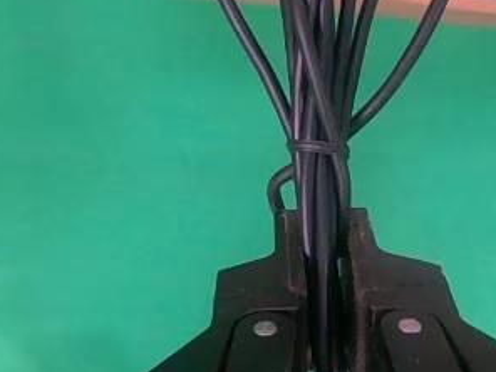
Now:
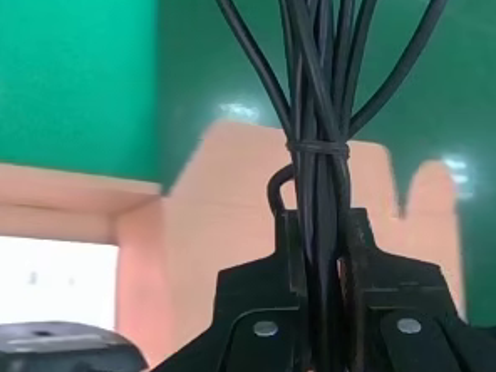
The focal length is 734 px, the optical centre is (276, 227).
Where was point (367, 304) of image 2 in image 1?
on the gripper
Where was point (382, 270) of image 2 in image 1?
on the gripper
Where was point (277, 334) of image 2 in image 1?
on the gripper
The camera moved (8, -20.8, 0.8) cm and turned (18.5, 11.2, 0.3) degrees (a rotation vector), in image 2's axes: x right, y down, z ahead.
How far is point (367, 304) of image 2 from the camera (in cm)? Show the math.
Same point in image 1: it moves with the camera, so can't triangulate
Estimated depth ≈ 12.3 cm
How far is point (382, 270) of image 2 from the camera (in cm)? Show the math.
Same point in image 1: it moves with the camera, so can't triangulate
Estimated depth ≈ 13.4 cm
